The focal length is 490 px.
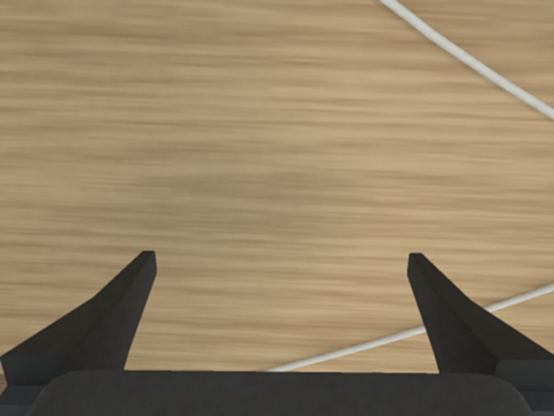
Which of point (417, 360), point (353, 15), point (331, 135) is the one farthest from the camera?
point (417, 360)

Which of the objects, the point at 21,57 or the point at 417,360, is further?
the point at 417,360

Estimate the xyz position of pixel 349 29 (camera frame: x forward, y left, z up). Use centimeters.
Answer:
(21.2, -3.1, 7.7)

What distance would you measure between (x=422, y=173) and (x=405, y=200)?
0.02m

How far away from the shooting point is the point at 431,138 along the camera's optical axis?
9.20 inches

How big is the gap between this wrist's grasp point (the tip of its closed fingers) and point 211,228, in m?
0.10

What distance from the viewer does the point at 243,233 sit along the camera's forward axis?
0.841ft

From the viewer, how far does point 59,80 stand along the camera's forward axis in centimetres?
22.2

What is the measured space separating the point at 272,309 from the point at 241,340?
0.03m

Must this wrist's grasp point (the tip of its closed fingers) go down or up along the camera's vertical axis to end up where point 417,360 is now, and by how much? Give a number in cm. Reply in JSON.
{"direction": "down", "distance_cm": 7.4}

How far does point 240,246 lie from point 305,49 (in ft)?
0.34

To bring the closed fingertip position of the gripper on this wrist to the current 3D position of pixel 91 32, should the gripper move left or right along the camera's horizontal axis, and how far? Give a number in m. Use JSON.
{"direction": "left", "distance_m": 0.082}

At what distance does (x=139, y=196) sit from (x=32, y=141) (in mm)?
56

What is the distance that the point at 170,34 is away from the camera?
21.3 cm

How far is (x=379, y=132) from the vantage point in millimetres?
232

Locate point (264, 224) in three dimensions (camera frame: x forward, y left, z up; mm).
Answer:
(254, 7, -9)

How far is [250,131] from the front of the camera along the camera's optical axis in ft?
0.76

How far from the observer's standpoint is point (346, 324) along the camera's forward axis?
0.927ft

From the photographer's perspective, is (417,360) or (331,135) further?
(417,360)

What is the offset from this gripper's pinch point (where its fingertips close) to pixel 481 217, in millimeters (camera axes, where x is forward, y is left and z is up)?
(93, -104, 13)

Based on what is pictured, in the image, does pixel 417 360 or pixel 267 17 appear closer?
pixel 267 17

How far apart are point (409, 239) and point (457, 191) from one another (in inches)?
1.36

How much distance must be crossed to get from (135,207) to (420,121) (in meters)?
0.15

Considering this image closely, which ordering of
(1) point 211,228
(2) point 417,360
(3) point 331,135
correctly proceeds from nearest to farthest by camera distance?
(3) point 331,135, (1) point 211,228, (2) point 417,360

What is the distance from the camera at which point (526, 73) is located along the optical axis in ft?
0.72

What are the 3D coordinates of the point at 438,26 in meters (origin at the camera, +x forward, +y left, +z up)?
(0.212, -0.070, 0.078)

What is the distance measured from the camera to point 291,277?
26.8cm
